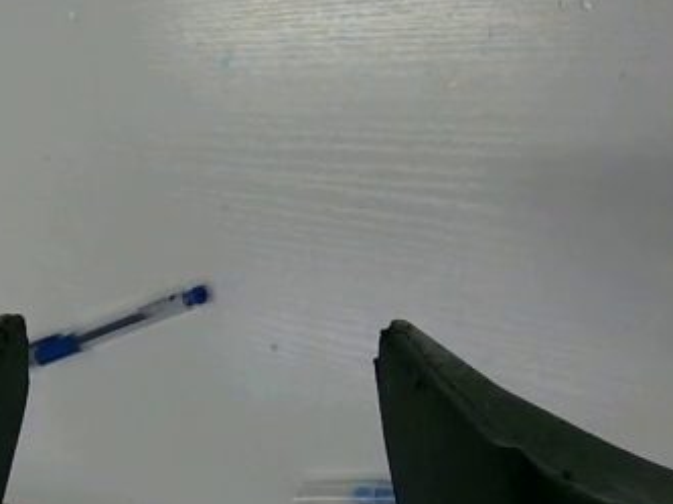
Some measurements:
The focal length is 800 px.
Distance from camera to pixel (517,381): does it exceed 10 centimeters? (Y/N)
Y
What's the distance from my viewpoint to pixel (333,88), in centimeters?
29.2
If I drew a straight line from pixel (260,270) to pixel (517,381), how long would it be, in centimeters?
10.8
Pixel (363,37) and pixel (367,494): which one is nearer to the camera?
pixel (363,37)
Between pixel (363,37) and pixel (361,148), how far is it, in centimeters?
4.0
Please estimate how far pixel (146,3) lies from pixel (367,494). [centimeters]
22.2
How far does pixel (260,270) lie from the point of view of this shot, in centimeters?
32.8
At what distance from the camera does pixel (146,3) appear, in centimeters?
31.4
